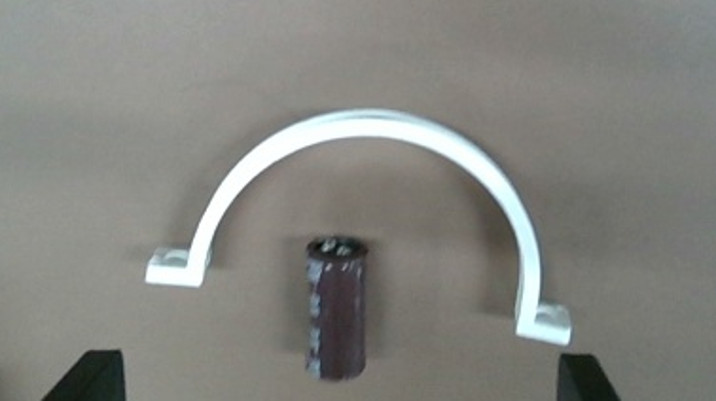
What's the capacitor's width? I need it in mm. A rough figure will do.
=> 26
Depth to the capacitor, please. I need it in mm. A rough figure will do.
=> 334
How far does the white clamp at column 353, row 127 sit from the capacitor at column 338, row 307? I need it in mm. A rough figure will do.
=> 84
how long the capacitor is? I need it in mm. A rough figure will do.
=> 67
